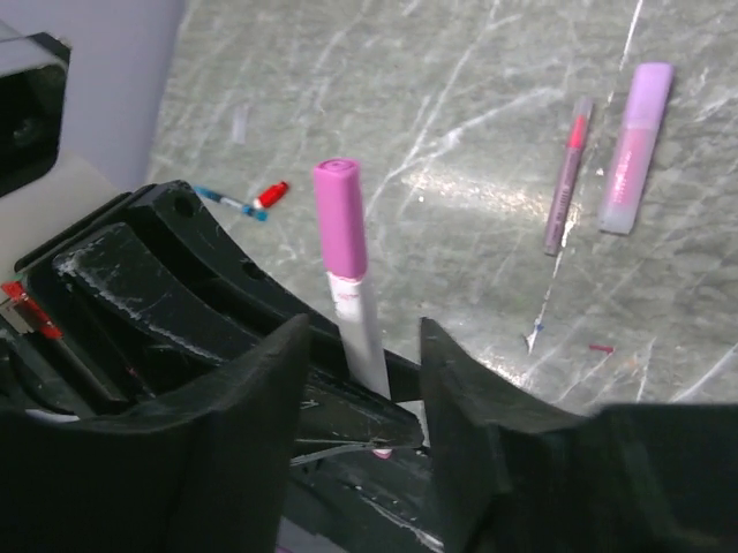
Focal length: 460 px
(1) If a grayscale depth render shows close things white and distant things black, which would be whiter, the red cap at pixel (x=273, y=194) or the pink cap at pixel (x=340, y=220)?
A: the pink cap
B: the red cap
Solution: A
(2) The arm must reach the pink capped pen at pixel (x=634, y=151), starting from the pink cap at pixel (x=340, y=220); which direction across the image is that, right or left?
A: right
B: left
Solution: A
(3) In 'the purple pen at pixel (x=565, y=173) is ___ the camera than the pink cap at pixel (x=340, y=220)', which phrase, farther from or closer to, would make the sentence wrong?
A: closer to
B: farther from
Solution: A
(4) Suppose someone exchanges the positions of the purple pen at pixel (x=565, y=173) and the red cap at pixel (x=273, y=194); where would the purple pen at pixel (x=565, y=173) sit relative to the red cap at pixel (x=273, y=194) in the photo, left or right?
A: right
B: left
Solution: B
(5) If a robot asked for the rightmost of the red cap at pixel (x=273, y=194) and the purple pen at pixel (x=565, y=173) picked the red cap at pixel (x=273, y=194), did it make a mistake?
A: yes
B: no
Solution: A
